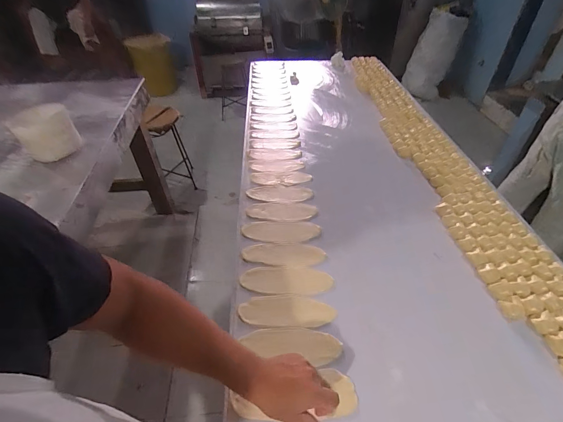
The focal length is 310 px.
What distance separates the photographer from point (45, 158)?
1.103 meters

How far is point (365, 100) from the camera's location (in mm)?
1441

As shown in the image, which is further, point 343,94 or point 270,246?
point 343,94

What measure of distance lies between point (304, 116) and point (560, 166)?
3.498ft

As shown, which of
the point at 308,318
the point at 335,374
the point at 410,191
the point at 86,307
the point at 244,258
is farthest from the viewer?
the point at 410,191

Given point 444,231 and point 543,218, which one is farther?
point 543,218

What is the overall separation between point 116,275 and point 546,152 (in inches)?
63.54

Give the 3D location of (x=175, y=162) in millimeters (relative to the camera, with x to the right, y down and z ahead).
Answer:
(-778, -353, 2294)

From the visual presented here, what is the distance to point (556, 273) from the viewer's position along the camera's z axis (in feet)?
2.339

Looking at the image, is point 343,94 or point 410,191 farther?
point 343,94

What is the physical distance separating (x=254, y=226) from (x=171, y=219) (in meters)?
1.337

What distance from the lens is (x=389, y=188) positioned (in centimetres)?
98.6

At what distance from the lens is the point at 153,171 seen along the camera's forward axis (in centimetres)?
185.8

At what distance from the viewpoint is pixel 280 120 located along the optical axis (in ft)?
4.367

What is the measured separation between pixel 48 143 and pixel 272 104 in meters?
0.908

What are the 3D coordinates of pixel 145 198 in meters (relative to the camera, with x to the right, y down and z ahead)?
(-0.868, -0.082, 2.000)

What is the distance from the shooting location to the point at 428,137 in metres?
1.170

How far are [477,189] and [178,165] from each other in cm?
195.0

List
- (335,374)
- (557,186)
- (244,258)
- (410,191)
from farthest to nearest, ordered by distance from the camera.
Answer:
(557,186)
(410,191)
(244,258)
(335,374)

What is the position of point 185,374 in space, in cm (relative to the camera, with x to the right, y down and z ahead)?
(-39.5, 67.5, 129.3)

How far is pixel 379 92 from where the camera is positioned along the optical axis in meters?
1.487

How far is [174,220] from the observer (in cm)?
200.5

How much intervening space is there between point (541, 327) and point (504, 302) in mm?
72
